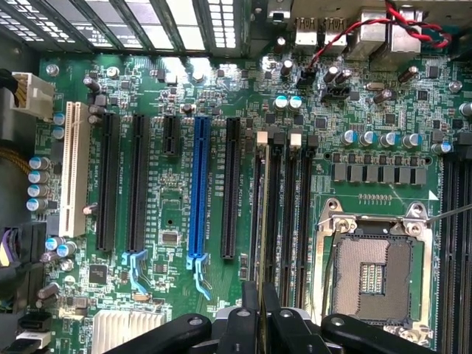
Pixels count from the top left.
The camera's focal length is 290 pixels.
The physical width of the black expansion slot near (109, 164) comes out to 12 millimeters.
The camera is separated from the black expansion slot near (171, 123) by 189 millimeters.
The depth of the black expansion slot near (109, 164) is 191 millimeters.
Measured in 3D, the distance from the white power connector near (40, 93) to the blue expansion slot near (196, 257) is 143 millimeters.
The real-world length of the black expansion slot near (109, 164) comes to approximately 89 millimeters.
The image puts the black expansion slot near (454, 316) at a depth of 189 millimeters.
